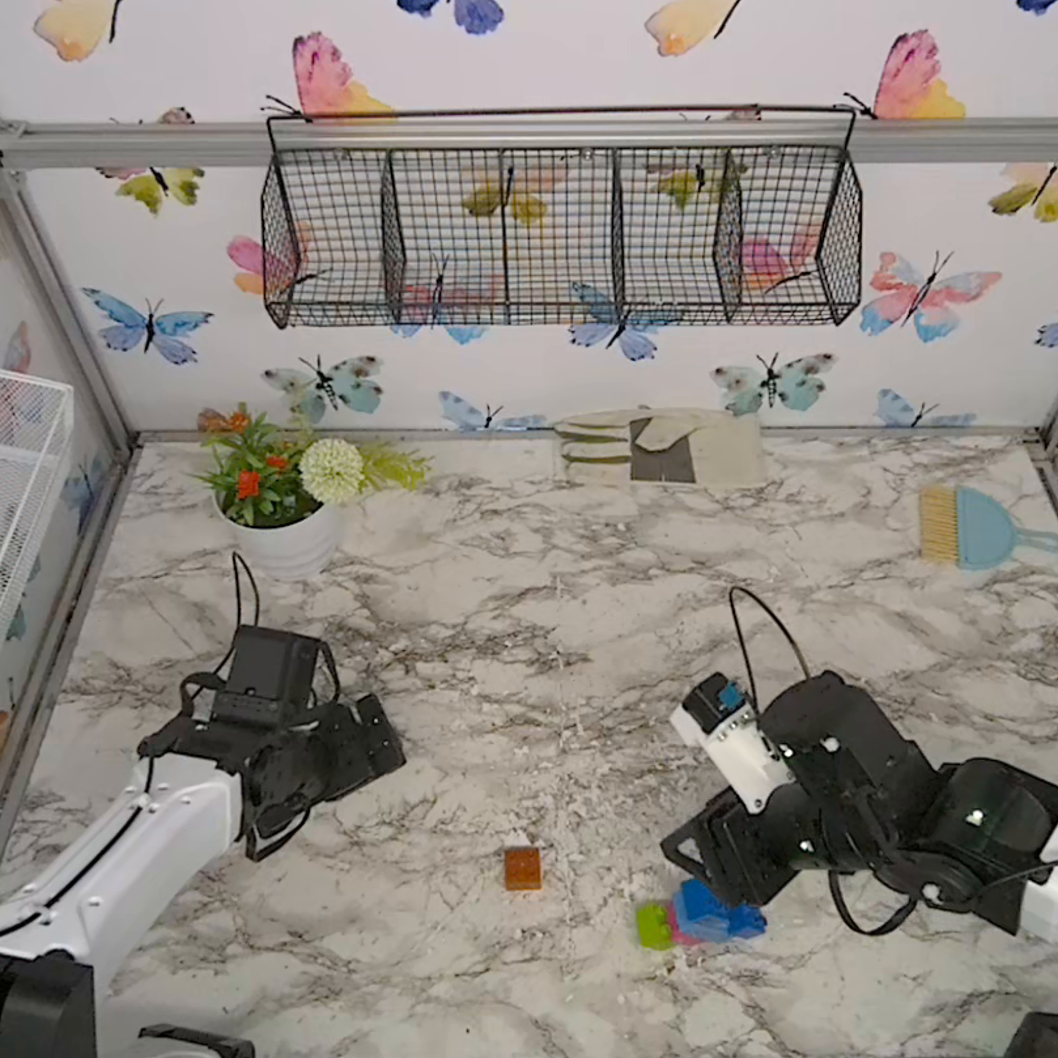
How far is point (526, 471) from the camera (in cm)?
120.8
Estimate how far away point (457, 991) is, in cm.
82.6
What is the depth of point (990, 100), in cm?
94.8
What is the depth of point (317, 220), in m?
0.999
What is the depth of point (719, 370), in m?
1.211
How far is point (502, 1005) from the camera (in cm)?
82.3
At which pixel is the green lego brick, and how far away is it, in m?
(653, 927), 0.835 m
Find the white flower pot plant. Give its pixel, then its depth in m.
(277, 489), 0.987 m
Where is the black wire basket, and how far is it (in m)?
(436, 215), 0.992 m
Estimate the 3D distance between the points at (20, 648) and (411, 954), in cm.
56.2
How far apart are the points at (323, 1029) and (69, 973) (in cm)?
44.1
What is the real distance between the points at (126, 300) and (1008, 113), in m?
0.949
